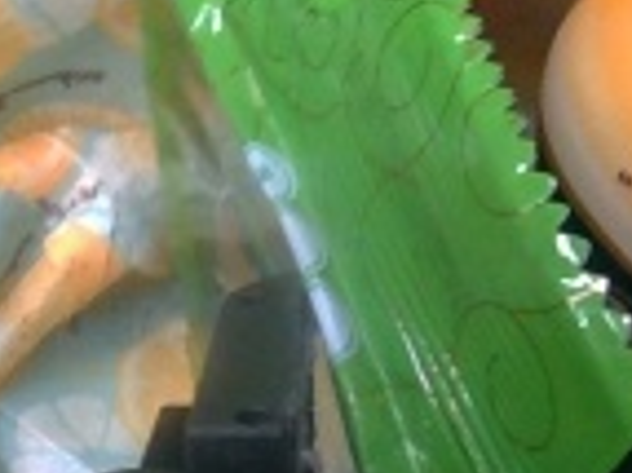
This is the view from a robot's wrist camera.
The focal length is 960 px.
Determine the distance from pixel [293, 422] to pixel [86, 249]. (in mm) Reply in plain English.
Just about 146 mm.
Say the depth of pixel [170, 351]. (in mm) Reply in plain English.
Estimated at 230 mm.
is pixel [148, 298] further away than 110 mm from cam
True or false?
True.
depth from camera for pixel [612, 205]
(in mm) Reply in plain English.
I'd say 122 mm.
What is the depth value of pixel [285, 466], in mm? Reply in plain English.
76 mm or so.
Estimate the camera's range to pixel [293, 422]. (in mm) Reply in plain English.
About 78 mm from the camera.
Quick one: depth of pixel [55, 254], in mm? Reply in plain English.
213 mm or so.
